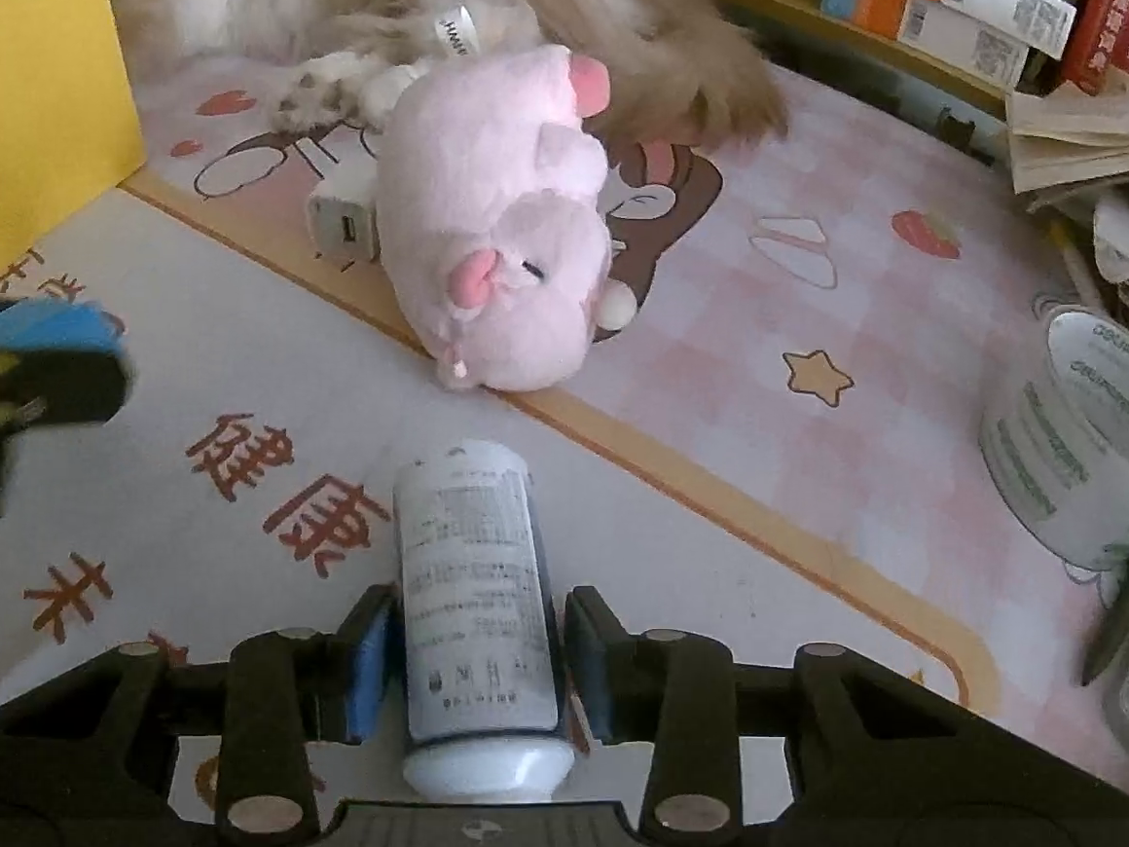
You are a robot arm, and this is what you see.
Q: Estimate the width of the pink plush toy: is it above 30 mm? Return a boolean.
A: true
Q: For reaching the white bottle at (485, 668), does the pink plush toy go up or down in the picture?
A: down
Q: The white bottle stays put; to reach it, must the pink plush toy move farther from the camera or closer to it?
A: closer
